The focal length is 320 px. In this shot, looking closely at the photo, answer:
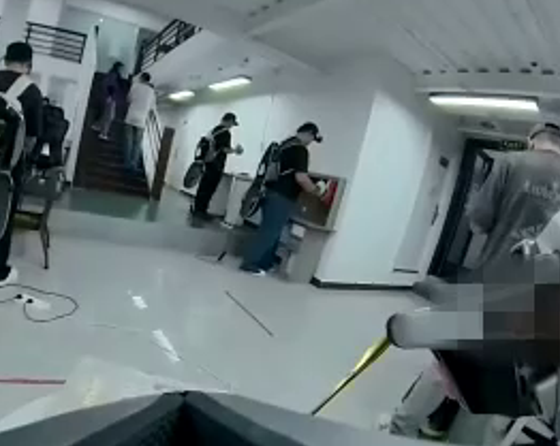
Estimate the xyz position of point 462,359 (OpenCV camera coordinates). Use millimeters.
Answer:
(134, 93, 220)

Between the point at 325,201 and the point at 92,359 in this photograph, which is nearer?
the point at 92,359

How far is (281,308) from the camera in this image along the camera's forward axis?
9.510 feet

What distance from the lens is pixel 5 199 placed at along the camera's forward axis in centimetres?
133.3

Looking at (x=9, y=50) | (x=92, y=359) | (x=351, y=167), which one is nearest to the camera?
(x=92, y=359)

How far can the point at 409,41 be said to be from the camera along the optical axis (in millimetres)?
3270

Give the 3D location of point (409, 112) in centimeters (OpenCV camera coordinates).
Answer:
(168.9, -139.5, 413.9)

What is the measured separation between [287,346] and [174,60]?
4.719m

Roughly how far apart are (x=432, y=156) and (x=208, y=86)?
379.6 cm

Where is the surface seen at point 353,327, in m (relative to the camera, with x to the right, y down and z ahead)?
(0.714, 0.960, 3.018)

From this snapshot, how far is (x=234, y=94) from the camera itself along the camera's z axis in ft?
17.861

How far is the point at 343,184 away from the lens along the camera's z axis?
382.7 cm

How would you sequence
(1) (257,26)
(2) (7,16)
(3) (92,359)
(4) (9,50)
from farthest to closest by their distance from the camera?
(1) (257,26) > (2) (7,16) > (4) (9,50) > (3) (92,359)

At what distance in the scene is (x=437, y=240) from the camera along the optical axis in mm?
5442

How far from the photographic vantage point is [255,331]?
229.9cm

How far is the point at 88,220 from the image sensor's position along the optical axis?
2975 mm

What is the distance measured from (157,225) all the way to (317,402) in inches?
101.84

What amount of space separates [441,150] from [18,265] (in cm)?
547.1

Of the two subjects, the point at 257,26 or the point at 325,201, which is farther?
the point at 325,201

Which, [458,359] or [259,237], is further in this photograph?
[259,237]

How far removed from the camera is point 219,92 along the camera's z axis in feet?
18.912

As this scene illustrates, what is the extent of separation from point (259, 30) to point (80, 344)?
3.461 metres

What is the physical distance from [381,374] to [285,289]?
4.763 feet
